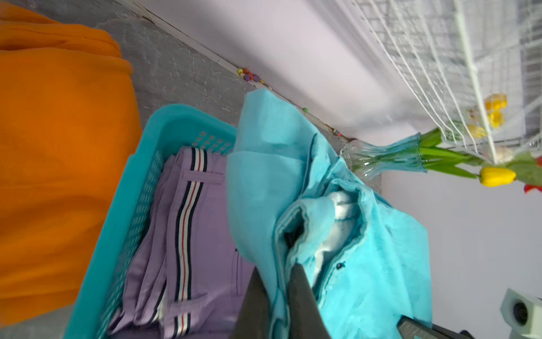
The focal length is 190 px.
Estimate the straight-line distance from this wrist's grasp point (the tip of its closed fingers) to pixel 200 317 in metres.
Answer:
0.18

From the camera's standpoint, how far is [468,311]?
52.2cm

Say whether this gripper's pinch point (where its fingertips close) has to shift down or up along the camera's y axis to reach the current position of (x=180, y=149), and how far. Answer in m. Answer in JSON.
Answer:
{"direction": "up", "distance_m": 0.071}

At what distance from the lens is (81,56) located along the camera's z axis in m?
0.17

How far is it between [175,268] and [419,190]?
0.75 m

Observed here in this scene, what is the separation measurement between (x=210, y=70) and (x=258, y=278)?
0.34m

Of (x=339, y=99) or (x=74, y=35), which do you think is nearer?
(x=74, y=35)

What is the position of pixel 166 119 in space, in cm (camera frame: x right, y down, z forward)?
(-10.3, -4.4, 18.6)

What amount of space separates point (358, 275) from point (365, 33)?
12.82 inches

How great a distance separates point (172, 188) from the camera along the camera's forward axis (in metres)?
0.23

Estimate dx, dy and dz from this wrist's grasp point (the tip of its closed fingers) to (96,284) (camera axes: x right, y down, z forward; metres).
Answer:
(-0.134, 0.034, 0.050)

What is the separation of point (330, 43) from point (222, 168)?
26.7 cm

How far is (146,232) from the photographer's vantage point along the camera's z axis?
219 millimetres

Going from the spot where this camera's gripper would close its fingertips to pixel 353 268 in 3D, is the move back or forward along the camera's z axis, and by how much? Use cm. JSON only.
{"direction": "forward", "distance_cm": 6.2}

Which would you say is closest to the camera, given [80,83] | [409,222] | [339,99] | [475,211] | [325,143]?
[325,143]

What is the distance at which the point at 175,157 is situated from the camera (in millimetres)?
237

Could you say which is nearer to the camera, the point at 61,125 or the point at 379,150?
the point at 61,125

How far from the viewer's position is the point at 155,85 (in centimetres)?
27.9

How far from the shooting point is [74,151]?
185 mm

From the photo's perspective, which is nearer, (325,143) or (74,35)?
(325,143)

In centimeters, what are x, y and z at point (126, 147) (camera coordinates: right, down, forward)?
(-16.1, -2.1, 20.9)

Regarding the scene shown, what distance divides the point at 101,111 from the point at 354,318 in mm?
299

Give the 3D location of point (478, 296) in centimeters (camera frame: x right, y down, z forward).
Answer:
(56.4, 33.0, 51.4)

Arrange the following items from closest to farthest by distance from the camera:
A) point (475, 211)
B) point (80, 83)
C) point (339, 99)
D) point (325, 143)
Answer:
point (325, 143) → point (80, 83) → point (339, 99) → point (475, 211)

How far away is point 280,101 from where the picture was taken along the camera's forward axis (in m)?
0.11

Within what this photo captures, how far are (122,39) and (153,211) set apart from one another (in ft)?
0.74

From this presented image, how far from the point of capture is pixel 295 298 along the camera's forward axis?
62 mm
